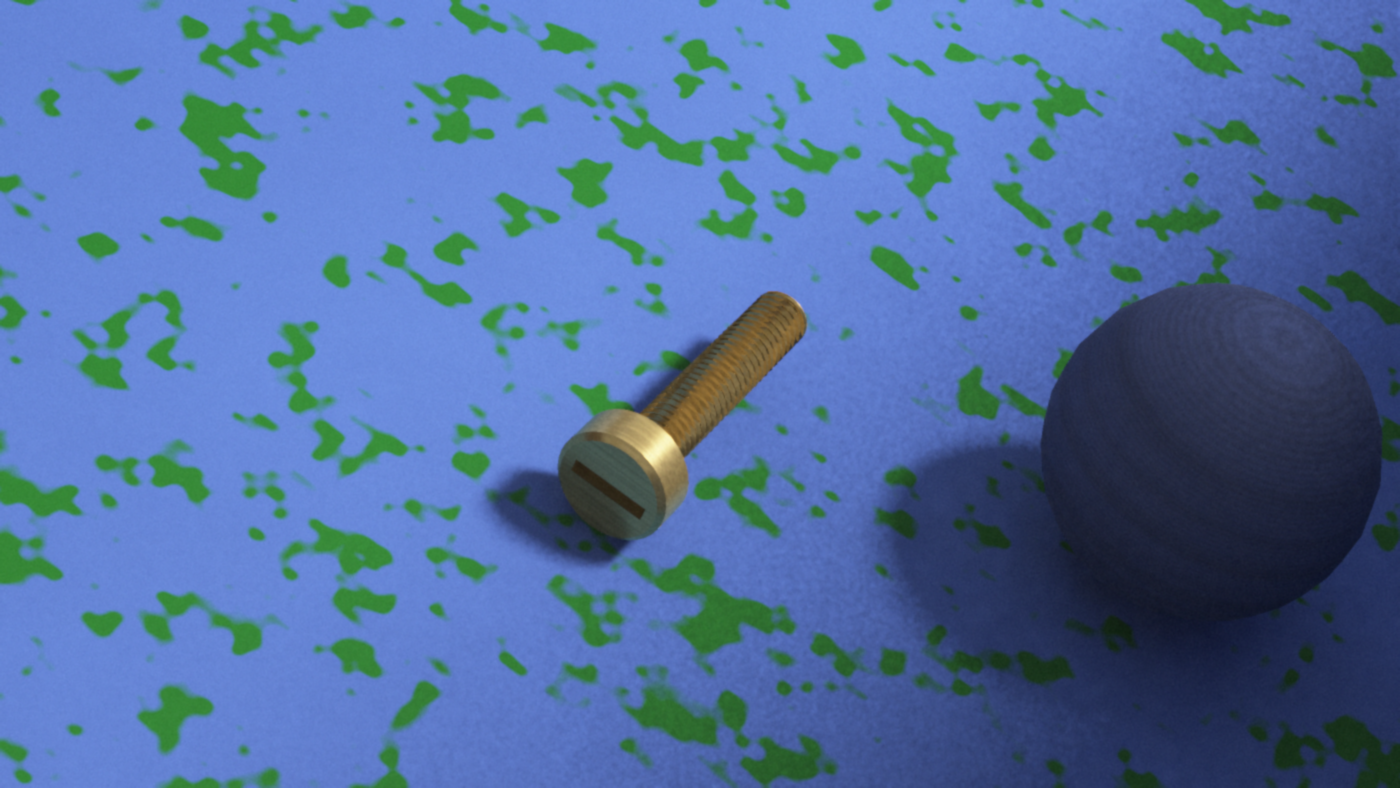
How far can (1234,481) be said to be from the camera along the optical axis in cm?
39.4

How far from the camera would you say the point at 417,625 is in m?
0.378

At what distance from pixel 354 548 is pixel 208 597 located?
0.80 inches

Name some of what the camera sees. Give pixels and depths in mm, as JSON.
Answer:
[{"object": "ball", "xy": [1211, 452], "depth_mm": 394}]

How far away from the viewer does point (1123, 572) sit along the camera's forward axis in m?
0.405

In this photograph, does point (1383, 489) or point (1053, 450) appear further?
point (1383, 489)

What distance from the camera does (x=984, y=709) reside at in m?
0.401

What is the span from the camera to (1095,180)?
0.481 meters

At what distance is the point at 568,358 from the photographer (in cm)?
41.7

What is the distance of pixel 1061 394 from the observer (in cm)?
41.0

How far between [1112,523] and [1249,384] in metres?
0.024

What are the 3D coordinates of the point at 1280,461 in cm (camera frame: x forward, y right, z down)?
(39.4, 7.0, 0.8)

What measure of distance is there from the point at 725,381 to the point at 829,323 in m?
0.035

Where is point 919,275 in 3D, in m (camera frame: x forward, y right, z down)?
(0.453, 0.030, -0.016)

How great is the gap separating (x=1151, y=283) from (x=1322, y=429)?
3.01 inches

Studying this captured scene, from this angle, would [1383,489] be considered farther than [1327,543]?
Yes

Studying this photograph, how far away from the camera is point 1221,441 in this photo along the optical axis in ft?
1.292

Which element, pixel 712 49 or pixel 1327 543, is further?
pixel 712 49
